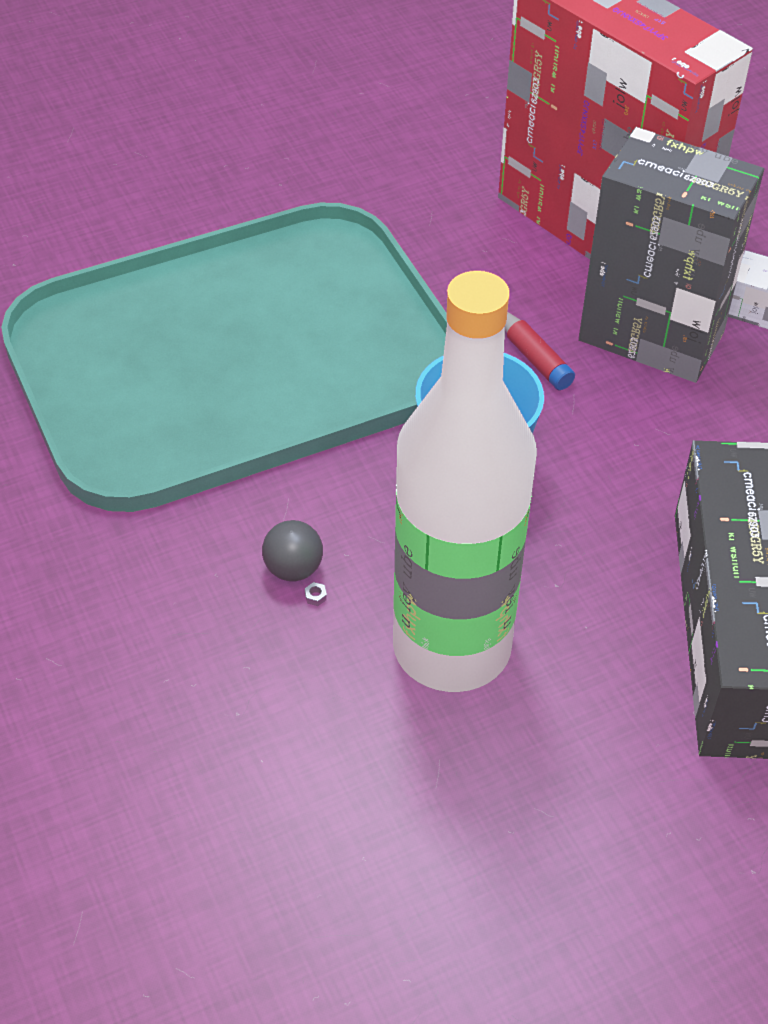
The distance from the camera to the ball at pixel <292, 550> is 99.4 centimetres.
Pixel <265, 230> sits 123.3 centimetres from the camera.
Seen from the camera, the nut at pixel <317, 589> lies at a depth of 101.5 centimetres.
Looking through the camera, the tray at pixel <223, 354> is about 114.9 centimetres away.
